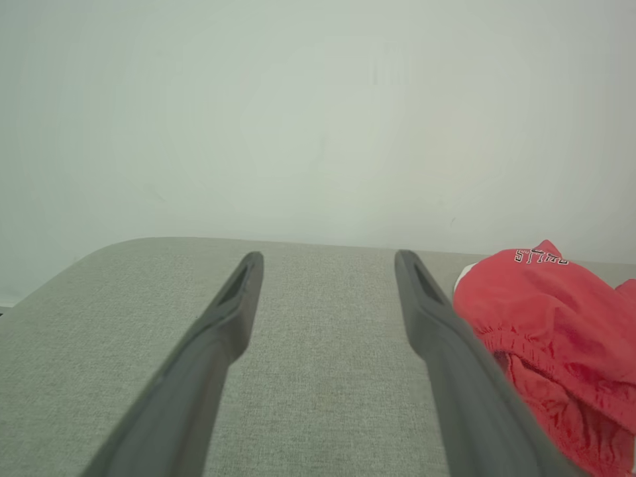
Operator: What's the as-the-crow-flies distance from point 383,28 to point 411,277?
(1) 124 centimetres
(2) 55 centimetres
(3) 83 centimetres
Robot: 2
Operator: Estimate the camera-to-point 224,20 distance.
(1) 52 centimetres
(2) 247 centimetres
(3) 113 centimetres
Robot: 1
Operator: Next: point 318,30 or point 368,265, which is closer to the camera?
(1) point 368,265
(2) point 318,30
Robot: 1
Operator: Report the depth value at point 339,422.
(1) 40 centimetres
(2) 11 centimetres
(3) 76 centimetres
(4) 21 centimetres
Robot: 4
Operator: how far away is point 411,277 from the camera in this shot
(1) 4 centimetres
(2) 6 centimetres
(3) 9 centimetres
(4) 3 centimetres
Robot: 3
